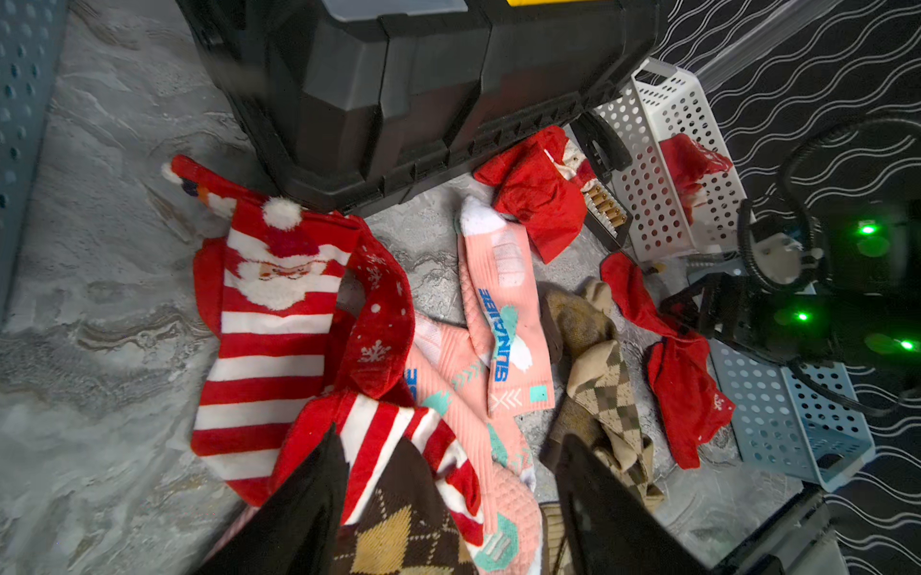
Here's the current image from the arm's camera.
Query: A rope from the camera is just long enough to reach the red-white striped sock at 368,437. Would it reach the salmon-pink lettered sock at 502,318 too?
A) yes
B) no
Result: B
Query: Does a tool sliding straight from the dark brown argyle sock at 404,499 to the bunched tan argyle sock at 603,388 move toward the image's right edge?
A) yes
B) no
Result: A
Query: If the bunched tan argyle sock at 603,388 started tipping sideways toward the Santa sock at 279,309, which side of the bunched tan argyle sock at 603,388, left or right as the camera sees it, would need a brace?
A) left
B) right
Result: A
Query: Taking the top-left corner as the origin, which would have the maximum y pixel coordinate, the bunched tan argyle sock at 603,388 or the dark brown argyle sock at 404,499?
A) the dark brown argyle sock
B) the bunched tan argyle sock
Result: A
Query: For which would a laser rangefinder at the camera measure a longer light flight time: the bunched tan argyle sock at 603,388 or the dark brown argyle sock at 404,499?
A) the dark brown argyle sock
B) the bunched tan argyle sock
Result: B
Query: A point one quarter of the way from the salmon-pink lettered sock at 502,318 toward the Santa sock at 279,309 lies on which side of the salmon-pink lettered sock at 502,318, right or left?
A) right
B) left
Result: B
